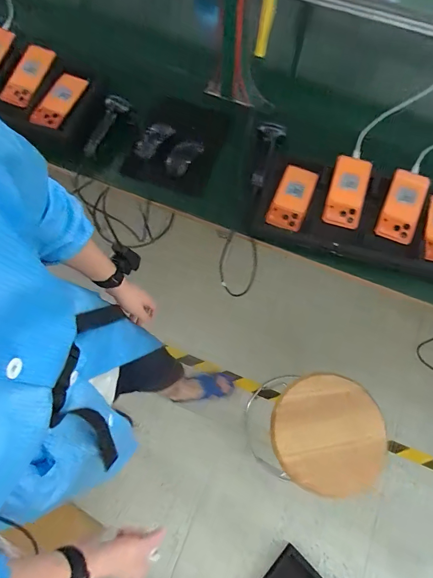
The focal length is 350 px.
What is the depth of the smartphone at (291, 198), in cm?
77.6
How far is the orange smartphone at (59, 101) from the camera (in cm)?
83.8
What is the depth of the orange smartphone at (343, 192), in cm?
78.1
